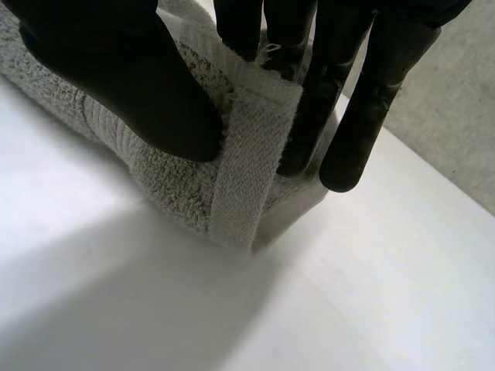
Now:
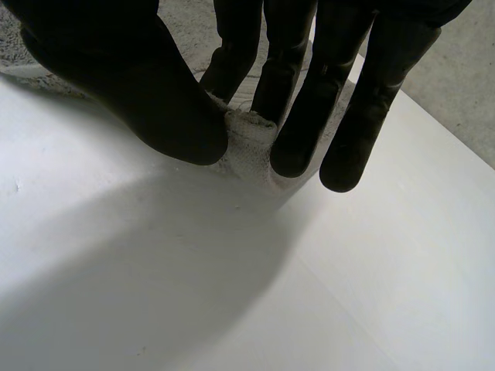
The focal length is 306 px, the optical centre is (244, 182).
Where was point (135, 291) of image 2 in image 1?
[204, 353]
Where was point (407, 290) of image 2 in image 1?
[441, 342]
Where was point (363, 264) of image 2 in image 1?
[396, 317]
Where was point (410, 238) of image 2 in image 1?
[433, 288]
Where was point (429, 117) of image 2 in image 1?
[426, 165]
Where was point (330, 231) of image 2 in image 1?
[363, 283]
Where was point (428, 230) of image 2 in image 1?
[447, 279]
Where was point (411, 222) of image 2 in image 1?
[431, 271]
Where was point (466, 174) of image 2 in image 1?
[469, 220]
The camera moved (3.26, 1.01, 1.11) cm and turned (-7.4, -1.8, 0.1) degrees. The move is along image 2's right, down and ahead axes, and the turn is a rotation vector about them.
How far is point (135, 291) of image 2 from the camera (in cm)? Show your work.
In image 1: (204, 353)
Lens distortion: small
Corrected for the turn = (204, 353) rotated by (7.4, 1.8, -0.1) degrees = (216, 304)
Parallax in x = 216 - 135 = 81 px
Pixels from centre = 216 - 244 = -28 px
Depth = (focal length * move right - pixels from centre * move ahead) / parallax = (306 * 3.26 - (-28) * 1.11) / 81 = (997.56 - (-31.08)) / 81 = 1028.64 / 81 = 12.7 cm
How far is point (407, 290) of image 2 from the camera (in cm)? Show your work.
In image 1: (441, 342)
Lens distortion: small
Corrected for the turn = (441, 342) rotated by (7.4, 1.8, -0.1) degrees = (443, 297)
Parallax in x = 443 - 407 = 36 px
Pixels from centre = 443 - 244 = 199 px
Depth = (focal length * move right - pixels from centre * move ahead) / parallax = (306 * 3.26 - 199 * 1.11) / 36 = (997.56 - 220.89) / 36 = 776.67 / 36 = 21.6 cm
